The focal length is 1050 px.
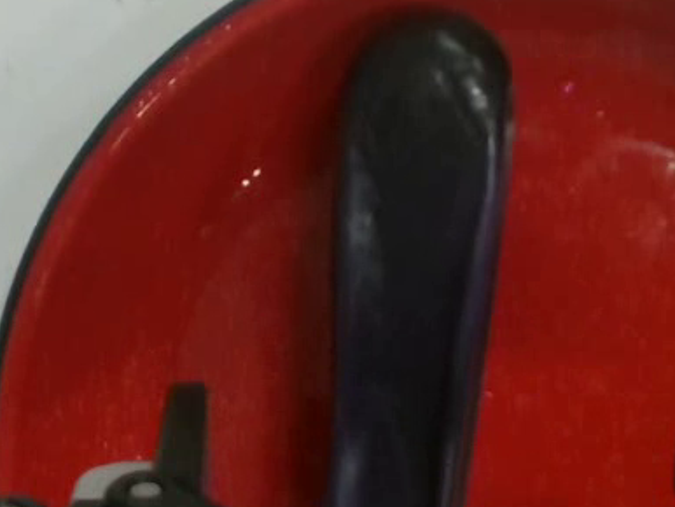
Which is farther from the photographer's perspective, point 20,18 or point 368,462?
point 20,18

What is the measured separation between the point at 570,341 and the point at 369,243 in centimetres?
6.2

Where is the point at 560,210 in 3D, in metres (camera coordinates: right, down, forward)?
(0.055, -0.011, 0.267)

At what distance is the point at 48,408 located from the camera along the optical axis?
0.838ft

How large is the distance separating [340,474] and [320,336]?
0.142ft

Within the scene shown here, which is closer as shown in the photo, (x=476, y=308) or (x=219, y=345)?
(x=476, y=308)

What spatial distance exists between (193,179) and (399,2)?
67 millimetres

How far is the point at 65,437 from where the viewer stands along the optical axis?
0.260 meters

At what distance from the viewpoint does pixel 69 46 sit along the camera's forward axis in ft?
0.937

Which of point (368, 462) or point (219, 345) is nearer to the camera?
point (368, 462)

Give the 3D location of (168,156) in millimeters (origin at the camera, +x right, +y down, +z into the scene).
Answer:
(-42, -24, 258)

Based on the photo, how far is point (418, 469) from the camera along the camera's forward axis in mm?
233

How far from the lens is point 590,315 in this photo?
0.868ft

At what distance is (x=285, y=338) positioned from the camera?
27.1cm

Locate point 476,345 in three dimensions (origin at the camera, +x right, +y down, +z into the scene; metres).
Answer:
(0.030, 0.020, 0.236)

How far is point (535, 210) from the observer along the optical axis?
0.268 m

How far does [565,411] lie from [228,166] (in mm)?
103

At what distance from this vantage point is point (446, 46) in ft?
0.769

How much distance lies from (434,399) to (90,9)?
0.143 metres

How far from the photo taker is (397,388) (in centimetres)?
23.4

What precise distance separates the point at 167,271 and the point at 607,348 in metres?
0.111
